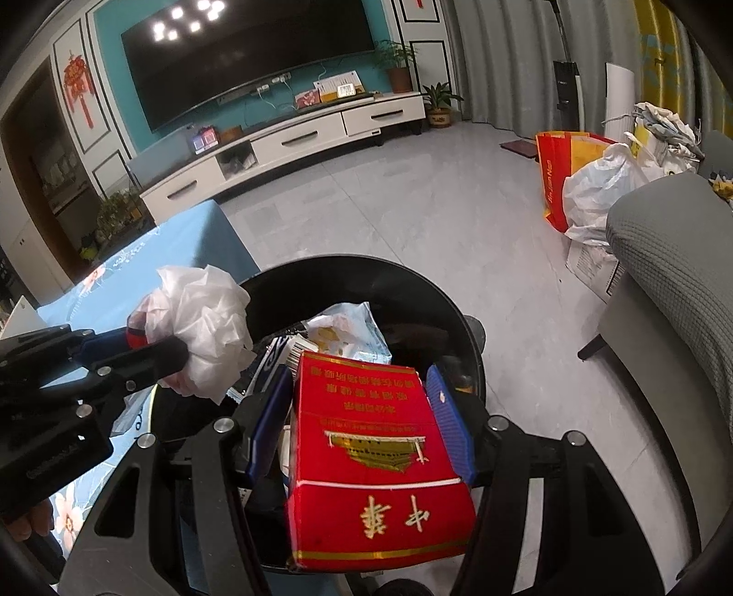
what is distance of pixel <441, 93> to the camera
No need to be exact.
=> 1.7 metres
Where along the depth axis is pixel <329, 121>, counting from the camera? No need to be exact.
=> 1.5 metres
In terms of distance from the camera, does pixel <370, 165> exceed pixel <357, 392>? Return a boolean.
=> true
